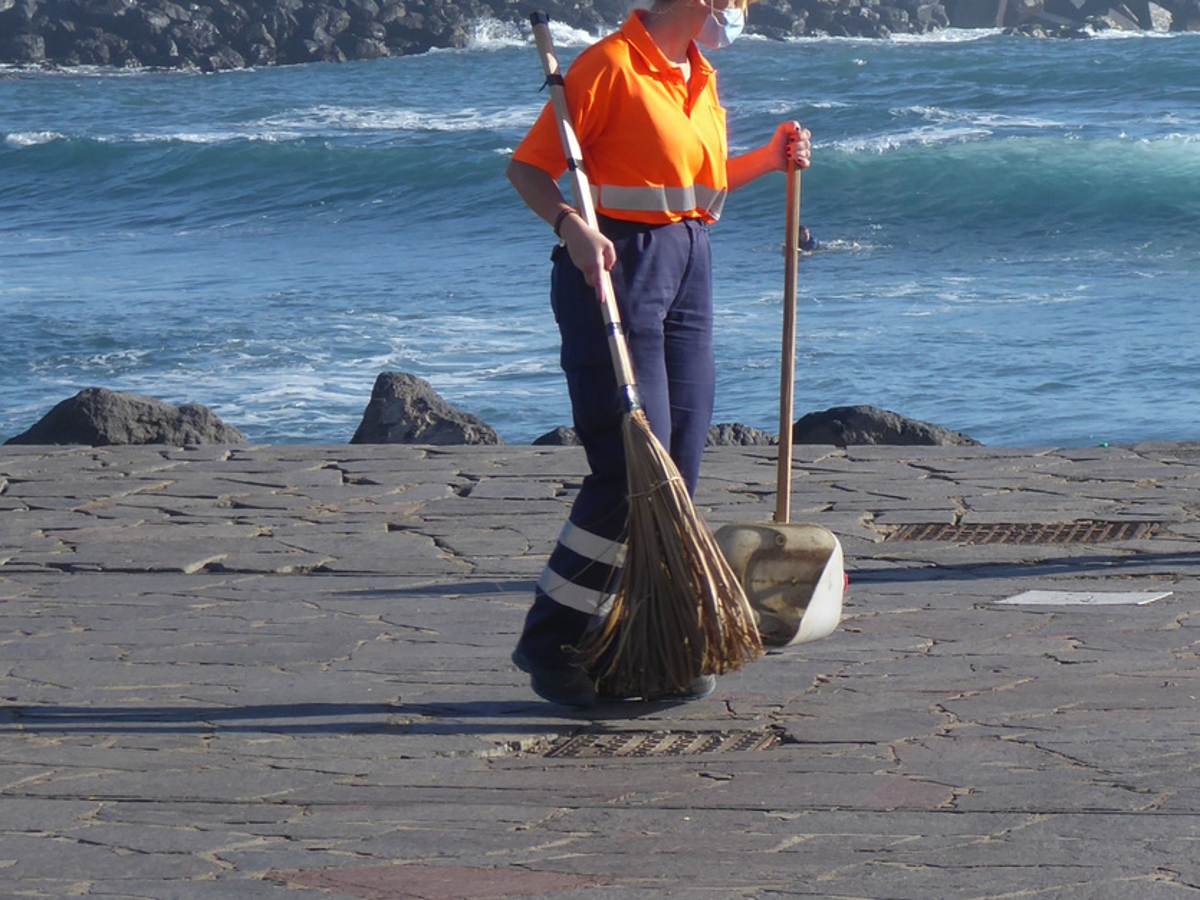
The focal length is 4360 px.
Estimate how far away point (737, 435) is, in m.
19.359
